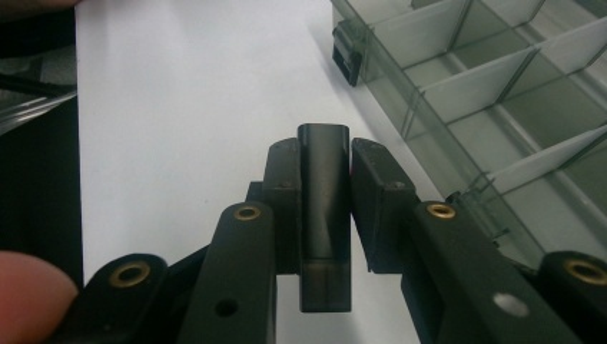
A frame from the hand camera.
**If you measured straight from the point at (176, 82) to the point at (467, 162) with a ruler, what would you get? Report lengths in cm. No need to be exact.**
My estimate is 19 centimeters.

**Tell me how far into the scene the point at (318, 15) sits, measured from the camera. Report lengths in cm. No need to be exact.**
23 centimeters from the camera.

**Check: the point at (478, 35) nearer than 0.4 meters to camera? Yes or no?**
Yes

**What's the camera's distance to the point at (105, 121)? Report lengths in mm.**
The point at (105, 121) sits about 203 millimeters away.

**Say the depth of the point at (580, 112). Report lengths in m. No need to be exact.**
0.14 meters.

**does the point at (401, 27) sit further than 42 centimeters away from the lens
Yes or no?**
No

